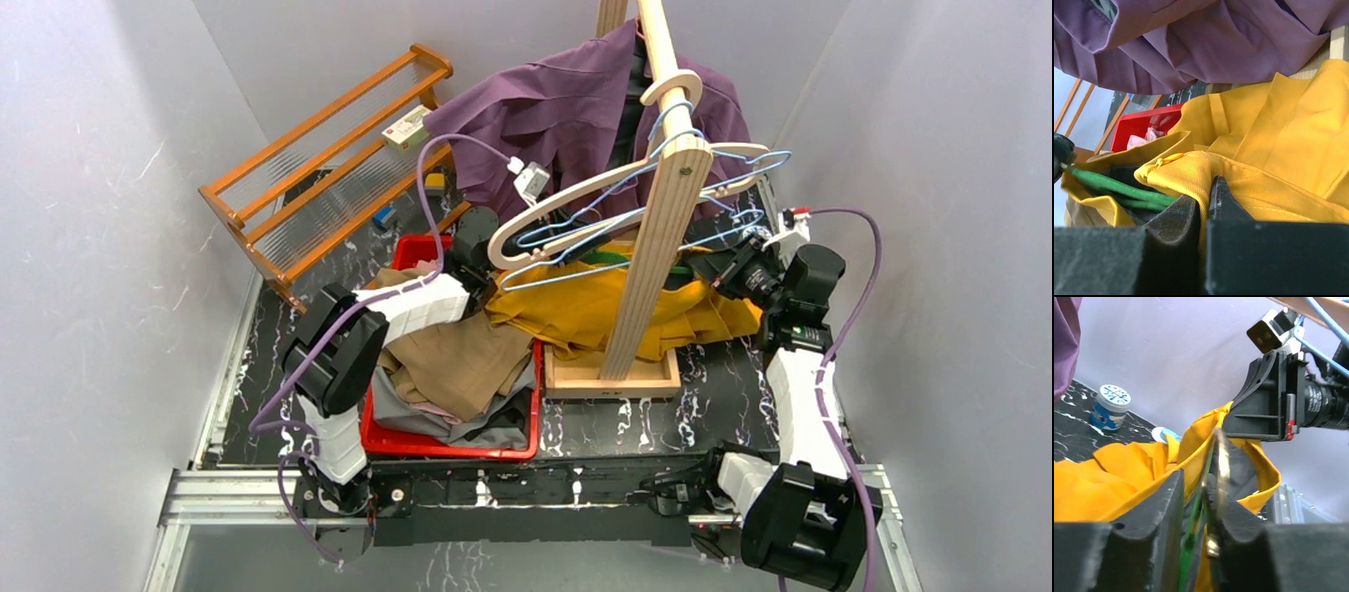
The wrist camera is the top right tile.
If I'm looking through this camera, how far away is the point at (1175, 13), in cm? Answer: Estimated at 27.9 cm.
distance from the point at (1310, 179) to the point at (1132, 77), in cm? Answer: About 33.5 cm, straight-line.
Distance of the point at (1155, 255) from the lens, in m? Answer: Roughly 0.040 m from the viewpoint.
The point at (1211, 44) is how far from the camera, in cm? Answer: The point at (1211, 44) sits about 36.6 cm away.
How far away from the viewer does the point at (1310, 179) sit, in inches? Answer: Roughly 10.3 in.
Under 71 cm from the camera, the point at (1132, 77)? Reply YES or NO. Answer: YES
